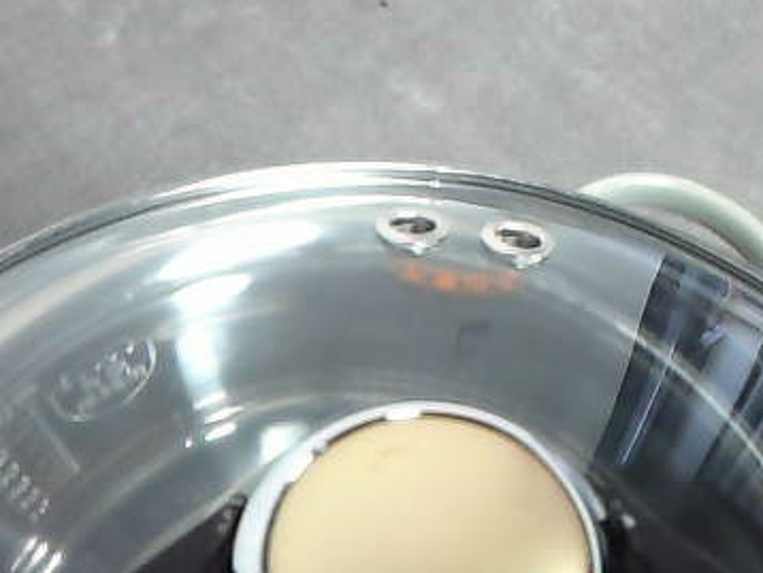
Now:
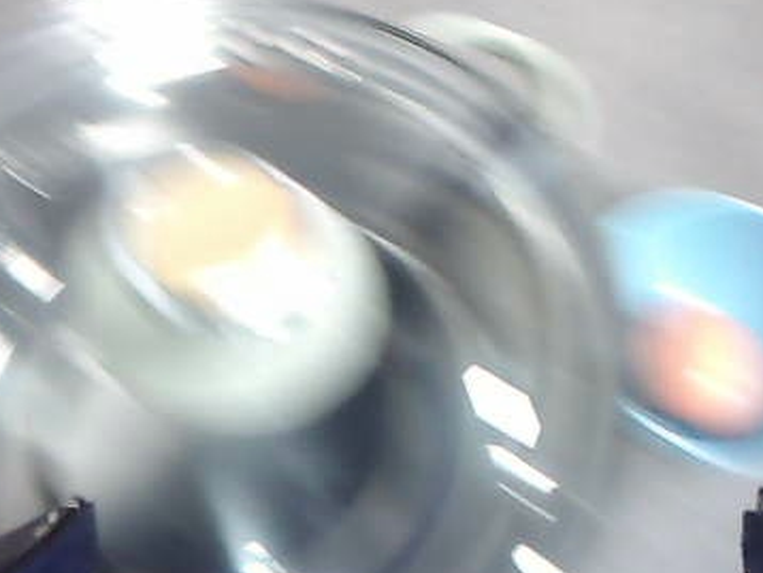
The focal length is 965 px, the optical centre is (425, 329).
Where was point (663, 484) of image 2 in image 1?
out of view
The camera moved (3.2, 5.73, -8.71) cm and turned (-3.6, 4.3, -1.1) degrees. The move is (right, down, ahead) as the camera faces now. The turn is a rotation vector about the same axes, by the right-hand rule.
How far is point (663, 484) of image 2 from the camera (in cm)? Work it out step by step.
In image 1: out of view, so can't triangulate
Estimated depth ≈ 41.6 cm
